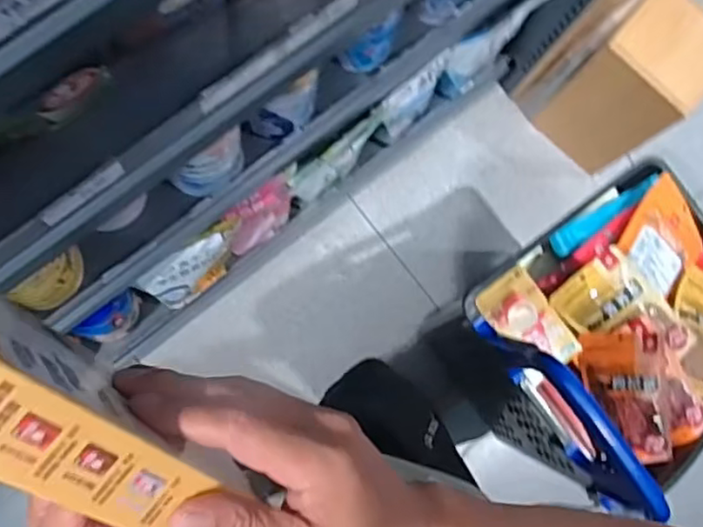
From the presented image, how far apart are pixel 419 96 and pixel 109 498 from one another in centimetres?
114.6

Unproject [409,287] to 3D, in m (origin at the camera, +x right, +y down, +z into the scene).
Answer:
(0.131, 0.063, 1.510)

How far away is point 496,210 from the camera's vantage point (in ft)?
5.179

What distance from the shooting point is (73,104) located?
704 mm

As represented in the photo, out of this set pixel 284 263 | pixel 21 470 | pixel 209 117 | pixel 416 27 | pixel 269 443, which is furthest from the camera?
pixel 284 263

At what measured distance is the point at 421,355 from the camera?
1498 millimetres

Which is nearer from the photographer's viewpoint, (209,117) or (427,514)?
(427,514)

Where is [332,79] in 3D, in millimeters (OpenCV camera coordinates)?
(-31, -278, 1074)

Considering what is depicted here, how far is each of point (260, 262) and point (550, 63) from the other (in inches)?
29.82

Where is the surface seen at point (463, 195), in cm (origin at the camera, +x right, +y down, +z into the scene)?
(25.4, -14.6, 154.7)

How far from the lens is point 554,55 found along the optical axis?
1.467 m

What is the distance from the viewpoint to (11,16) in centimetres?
43.3

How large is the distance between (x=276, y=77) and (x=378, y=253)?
2.463ft

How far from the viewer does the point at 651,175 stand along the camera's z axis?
1.080 metres

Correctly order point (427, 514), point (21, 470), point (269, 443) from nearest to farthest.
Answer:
point (21, 470) → point (269, 443) → point (427, 514)

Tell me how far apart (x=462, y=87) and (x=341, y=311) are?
0.530m

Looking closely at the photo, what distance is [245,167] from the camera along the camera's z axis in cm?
105.5

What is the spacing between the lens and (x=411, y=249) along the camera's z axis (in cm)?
151.7

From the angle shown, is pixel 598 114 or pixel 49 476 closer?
pixel 49 476

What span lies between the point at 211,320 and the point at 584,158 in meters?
0.942

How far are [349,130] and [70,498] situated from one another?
1.034 metres

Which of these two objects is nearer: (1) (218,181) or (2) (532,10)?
(1) (218,181)

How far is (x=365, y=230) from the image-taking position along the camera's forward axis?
1494 millimetres
